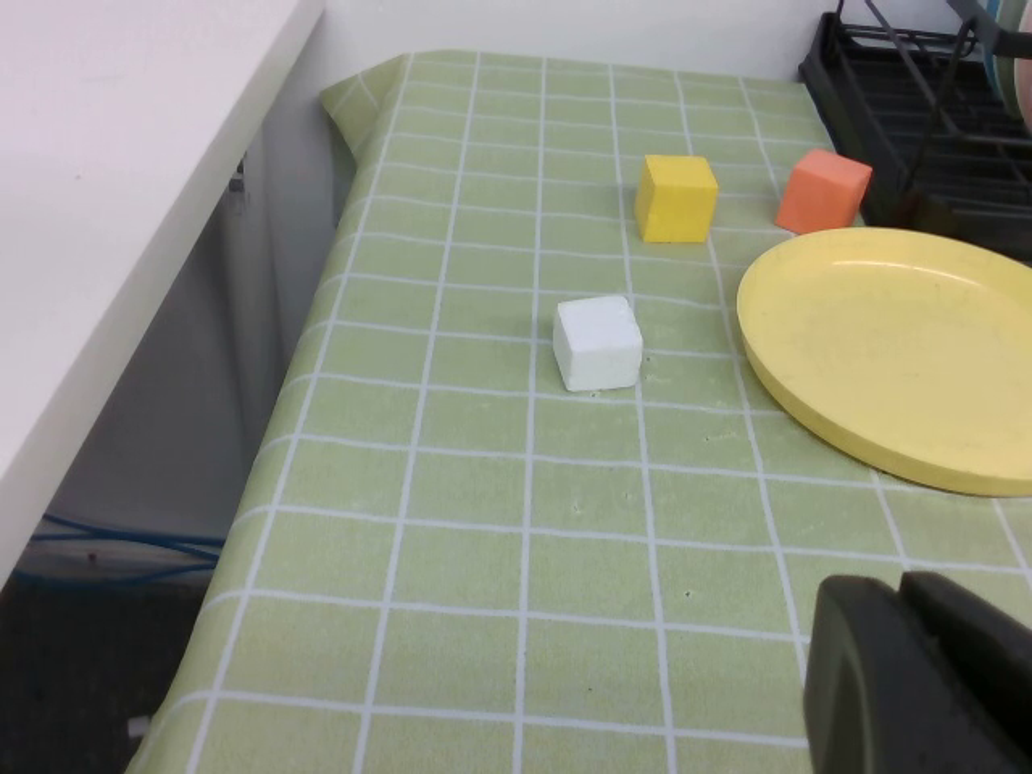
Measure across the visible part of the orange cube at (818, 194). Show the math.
Real size ≈ 4.2 cm
Edges: (789, 183), (859, 209)
Apparent size = √((859 − 789)² + (209 − 183)²) = 75 px
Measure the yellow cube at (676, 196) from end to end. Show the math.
Real size ≈ 4.7 cm
Edges: (675, 241), (678, 157)
Apparent size = √((678 − 675)² + (241 − 157)²) = 84 px
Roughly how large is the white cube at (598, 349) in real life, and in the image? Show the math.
Real size ≈ 4.3 cm
Edges: (593, 299), (602, 389)
Apparent size = √((602 − 593)² + (389 − 299)²) = 90 px
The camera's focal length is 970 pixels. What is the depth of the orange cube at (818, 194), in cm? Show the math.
Depth = focal length × real size ÷ apparent size = 970 × 4.2 ÷ 75 = 54.3 cm
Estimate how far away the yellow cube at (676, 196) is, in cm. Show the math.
Depth = focal length × real size ÷ apparent size = 970 × 4.7 ÷ 84 = 54.3 cm
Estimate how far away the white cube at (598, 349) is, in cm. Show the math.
Depth = focal length × real size ÷ apparent size = 970 × 4.3 ÷ 90 = 46.3 cm
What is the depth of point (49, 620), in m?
1.328
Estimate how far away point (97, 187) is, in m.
0.485
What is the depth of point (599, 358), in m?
0.442
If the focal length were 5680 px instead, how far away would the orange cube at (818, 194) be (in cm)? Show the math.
Depth = focal length × real size ÷ apparent size = 5680 × 4.2 ÷ 75 = 318.1 cm
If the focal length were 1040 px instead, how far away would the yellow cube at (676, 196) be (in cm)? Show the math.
Depth = focal length × real size ÷ apparent size = 1040 × 4.7 ÷ 84 = 58.2 cm
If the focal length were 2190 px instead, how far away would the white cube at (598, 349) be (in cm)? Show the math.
Depth = focal length × real size ÷ apparent size = 2190 × 4.3 ÷ 90 = 104.6 cm
